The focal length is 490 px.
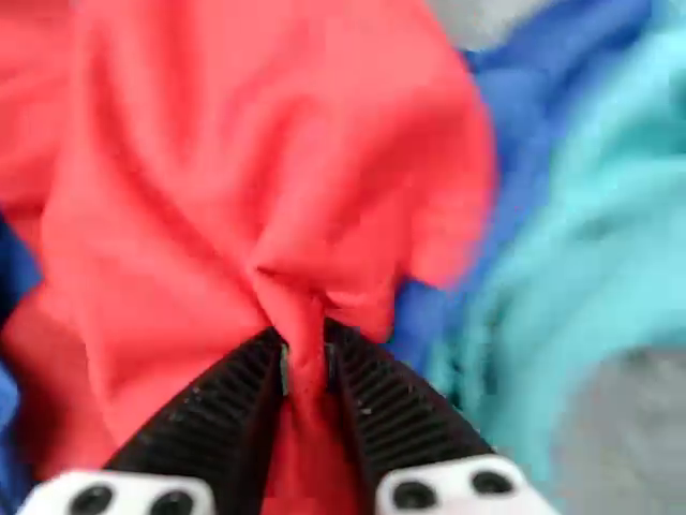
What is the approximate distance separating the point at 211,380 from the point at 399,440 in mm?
41

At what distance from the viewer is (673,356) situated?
15.5 cm

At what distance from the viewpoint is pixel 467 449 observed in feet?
0.273

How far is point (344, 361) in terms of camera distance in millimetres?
111

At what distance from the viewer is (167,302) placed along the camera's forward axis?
0.441ft

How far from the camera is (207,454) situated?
8.4cm

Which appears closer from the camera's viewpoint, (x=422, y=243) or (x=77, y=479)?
(x=77, y=479)

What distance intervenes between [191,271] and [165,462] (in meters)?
0.060

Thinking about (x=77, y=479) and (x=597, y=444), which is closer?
(x=77, y=479)

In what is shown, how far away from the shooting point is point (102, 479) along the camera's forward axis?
74 mm

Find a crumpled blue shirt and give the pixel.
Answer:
(536, 64)

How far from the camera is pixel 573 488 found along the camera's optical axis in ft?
0.538

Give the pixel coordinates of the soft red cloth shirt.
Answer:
(215, 181)

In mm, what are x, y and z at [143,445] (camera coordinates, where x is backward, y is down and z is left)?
(-84, 33, 32)

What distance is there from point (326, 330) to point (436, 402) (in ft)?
0.128

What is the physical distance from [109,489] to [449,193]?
0.102 metres

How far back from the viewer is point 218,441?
87 millimetres

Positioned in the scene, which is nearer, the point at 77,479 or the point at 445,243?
the point at 77,479

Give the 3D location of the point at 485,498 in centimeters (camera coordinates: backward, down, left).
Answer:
(-7.3, 3.7, -2.3)
